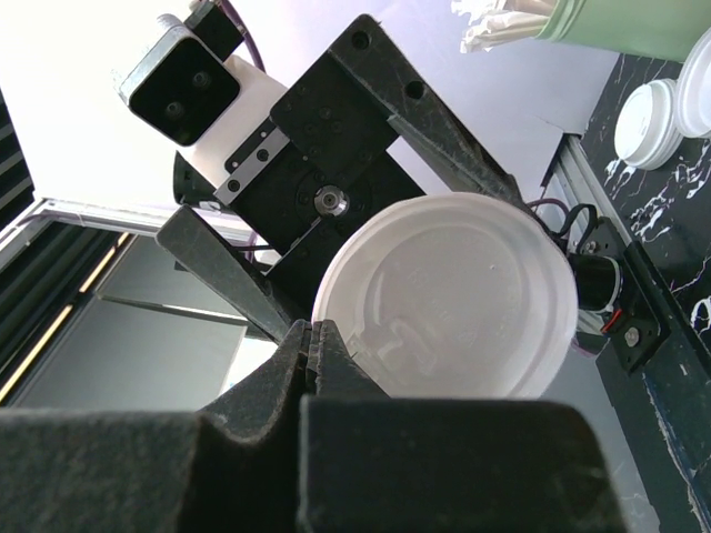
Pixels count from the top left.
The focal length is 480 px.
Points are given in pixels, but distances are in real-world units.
> Next, the distance between the spot at pixel 397,382 and the spot at pixel 47,127.
approximately 0.911 m
> Let me know the depth of the spot at pixel 47,127.
approximately 0.829 m
> Is the spot at pixel 116,324 nearer the camera than the spot at pixel 517,282 is? (yes/no)
no
> farther from camera: the spot at pixel 233,113 or the spot at pixel 128,239?
the spot at pixel 128,239
> Let me know whether the spot at pixel 397,382 is farther from the camera than 0.4 m. (yes/no)
no
